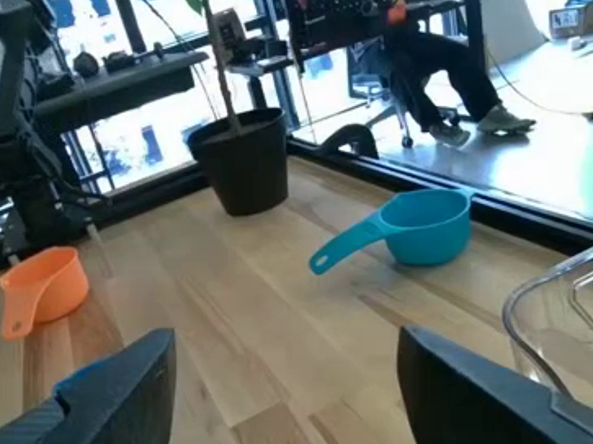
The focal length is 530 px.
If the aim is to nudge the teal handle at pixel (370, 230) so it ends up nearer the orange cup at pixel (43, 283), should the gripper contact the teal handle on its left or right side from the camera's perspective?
Right.
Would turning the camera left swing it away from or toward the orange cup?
Toward.
